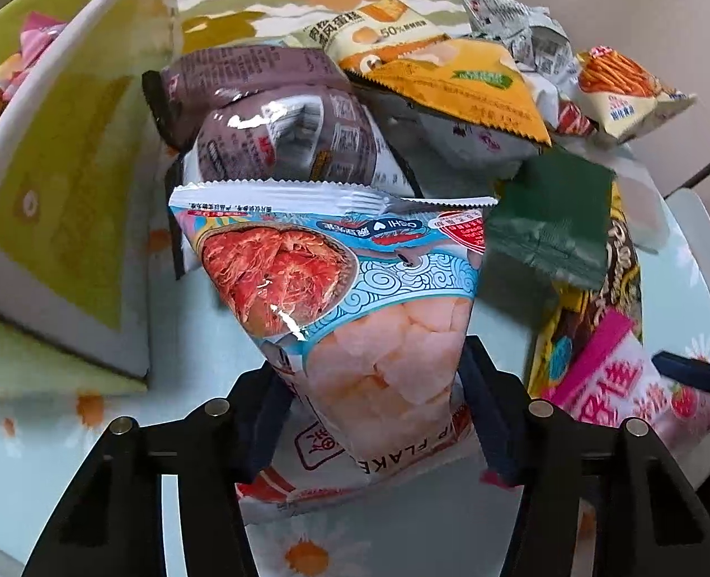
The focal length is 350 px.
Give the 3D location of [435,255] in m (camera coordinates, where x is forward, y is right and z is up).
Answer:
(0.102, 0.024, 0.010)

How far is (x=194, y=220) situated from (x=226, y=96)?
0.185 ft

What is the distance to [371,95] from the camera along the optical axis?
0.577 feet

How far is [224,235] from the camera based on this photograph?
99mm

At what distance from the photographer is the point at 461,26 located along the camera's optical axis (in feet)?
1.881

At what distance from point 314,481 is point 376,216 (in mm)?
90

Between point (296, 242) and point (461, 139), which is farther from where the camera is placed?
point (461, 139)

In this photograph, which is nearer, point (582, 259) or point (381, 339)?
point (381, 339)

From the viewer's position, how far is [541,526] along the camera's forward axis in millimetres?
43

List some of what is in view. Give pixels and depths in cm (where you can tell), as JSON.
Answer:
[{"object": "purple packet", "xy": [280, 136], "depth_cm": 11.8}, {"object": "yellow-green box", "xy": [56, 181]}, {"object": "shrimp flake bag", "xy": [358, 304], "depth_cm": 9.2}]

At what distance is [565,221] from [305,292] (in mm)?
113

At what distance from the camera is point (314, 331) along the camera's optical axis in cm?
8.8

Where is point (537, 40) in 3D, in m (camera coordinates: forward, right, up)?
(0.186, 0.138, 0.189)

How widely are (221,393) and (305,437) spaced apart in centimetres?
6.2

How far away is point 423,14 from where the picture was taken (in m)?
0.582

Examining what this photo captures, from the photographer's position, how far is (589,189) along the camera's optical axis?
134mm

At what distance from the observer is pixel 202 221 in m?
0.101

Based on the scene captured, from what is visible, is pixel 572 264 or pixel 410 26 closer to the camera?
pixel 572 264
